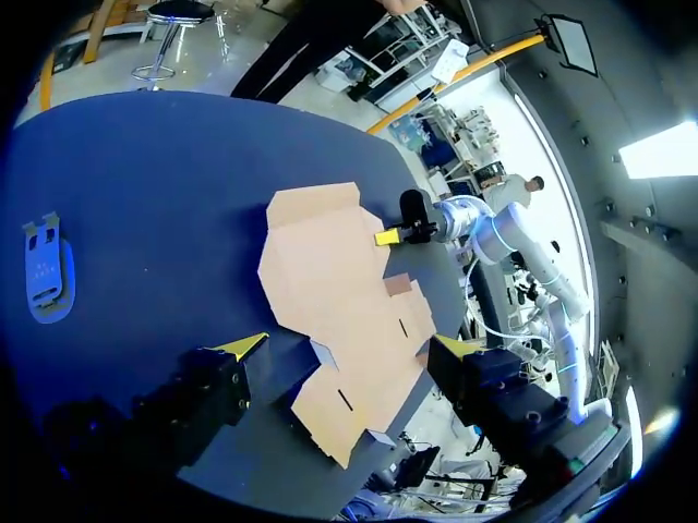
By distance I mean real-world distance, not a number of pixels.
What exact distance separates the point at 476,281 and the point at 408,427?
1.228 m

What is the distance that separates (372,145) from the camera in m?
0.627

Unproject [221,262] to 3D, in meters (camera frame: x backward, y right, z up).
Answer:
(-0.226, -0.142, -0.007)

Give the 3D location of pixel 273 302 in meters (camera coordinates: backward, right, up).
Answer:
(-0.252, -0.089, -0.054)

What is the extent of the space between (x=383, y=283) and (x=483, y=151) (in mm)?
4735

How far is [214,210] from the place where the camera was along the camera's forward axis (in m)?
0.236

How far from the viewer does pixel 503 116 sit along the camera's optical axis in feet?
10.742

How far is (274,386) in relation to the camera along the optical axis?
216 millimetres

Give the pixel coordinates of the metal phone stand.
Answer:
(45,267)

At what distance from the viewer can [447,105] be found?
3.660m

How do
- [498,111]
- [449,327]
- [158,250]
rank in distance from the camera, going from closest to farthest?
[158,250]
[449,327]
[498,111]

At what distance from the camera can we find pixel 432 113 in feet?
12.158

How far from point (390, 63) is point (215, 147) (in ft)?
11.922

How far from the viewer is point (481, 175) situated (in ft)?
11.821

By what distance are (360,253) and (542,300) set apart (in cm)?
144.4

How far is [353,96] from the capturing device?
8.969 feet

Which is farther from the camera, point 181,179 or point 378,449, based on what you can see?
point 378,449

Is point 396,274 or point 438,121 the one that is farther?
point 438,121
